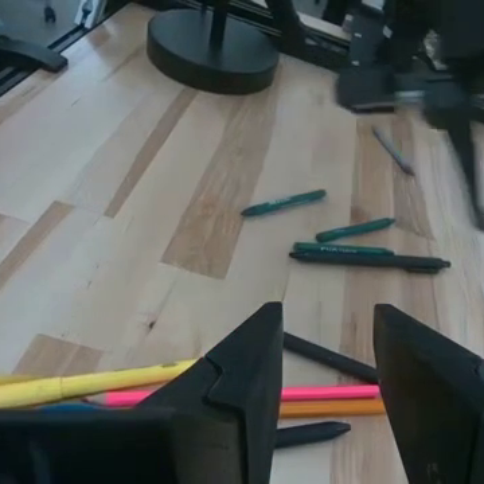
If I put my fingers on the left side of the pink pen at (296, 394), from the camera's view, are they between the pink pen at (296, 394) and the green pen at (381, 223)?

no

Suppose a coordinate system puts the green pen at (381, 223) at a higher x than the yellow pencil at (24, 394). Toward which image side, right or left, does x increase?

right

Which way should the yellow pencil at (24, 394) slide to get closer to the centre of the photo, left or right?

right

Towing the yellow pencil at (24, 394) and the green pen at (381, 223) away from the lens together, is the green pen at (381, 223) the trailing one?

no

